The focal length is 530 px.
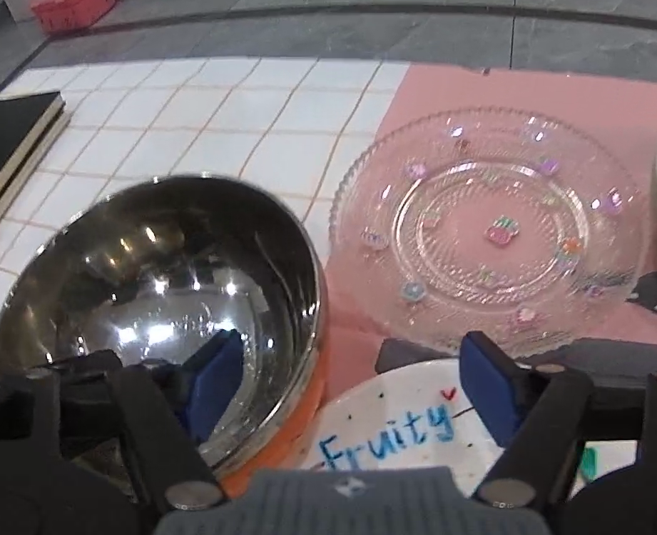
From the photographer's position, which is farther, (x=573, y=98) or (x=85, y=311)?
(x=573, y=98)

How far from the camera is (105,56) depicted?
4.443 feet

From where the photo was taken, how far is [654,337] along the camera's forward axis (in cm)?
19.0

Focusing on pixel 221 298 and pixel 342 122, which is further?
pixel 342 122

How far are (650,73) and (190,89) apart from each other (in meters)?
0.92

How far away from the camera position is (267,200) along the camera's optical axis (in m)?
0.18

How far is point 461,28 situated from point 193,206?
1058 millimetres

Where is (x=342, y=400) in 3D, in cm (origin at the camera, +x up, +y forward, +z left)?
(-4.9, 19.6, -0.5)

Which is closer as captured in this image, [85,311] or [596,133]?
[85,311]

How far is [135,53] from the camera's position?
131.6cm

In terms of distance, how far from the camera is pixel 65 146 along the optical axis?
363 mm

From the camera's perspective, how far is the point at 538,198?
0.24 meters

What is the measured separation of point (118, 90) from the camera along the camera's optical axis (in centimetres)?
39.6

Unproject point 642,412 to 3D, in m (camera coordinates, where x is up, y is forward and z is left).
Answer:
(-0.025, 0.076, -0.052)

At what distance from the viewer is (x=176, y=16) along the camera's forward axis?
1.41m

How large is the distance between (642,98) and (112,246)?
1.003 feet

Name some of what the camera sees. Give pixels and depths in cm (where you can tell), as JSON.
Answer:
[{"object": "clear glass plate", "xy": [489, 233]}, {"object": "pink mat", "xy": [575, 97], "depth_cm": 29.0}]

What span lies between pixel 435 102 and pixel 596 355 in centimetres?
18.3
